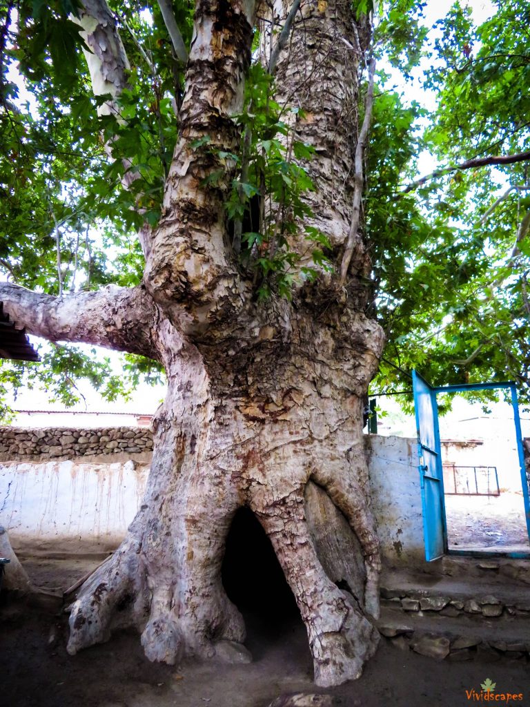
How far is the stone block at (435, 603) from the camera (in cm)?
389.2
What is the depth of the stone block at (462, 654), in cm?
341.0
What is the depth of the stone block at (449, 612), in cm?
385.9
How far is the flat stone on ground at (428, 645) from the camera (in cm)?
345.9
